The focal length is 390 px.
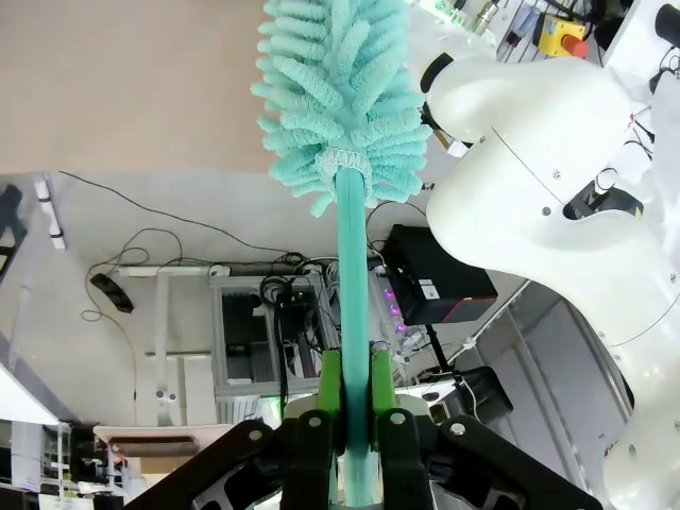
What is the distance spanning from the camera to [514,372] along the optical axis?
10.078ft

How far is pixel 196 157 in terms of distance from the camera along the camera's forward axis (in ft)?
1.591

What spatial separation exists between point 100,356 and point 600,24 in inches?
123.46

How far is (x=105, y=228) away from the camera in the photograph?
155.0 cm

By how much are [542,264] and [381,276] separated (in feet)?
6.205

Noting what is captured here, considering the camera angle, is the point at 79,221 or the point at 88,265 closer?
the point at 79,221

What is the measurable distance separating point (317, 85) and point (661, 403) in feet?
1.335

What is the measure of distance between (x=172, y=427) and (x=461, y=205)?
1399 millimetres

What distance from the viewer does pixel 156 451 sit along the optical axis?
1.407 metres

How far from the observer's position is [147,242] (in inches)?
66.37

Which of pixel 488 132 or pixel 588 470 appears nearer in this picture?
pixel 488 132

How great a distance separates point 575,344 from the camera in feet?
8.488

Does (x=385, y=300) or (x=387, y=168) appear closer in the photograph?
(x=387, y=168)

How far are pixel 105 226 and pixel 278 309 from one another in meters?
0.934

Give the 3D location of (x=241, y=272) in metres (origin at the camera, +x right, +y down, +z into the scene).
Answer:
(-0.548, 0.057, 1.987)

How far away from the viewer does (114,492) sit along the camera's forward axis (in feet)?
11.249

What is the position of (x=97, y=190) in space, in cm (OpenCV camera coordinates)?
(-105.8, -30.3, 138.8)

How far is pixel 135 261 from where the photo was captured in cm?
175.9

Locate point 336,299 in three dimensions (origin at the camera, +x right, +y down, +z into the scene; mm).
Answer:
(-49, 199, 2049)

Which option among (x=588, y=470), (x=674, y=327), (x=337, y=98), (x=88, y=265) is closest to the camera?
(x=337, y=98)

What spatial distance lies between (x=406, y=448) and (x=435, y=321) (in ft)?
6.084

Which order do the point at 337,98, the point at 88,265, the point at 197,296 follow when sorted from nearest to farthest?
the point at 337,98
the point at 88,265
the point at 197,296

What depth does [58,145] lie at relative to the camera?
15.58 inches
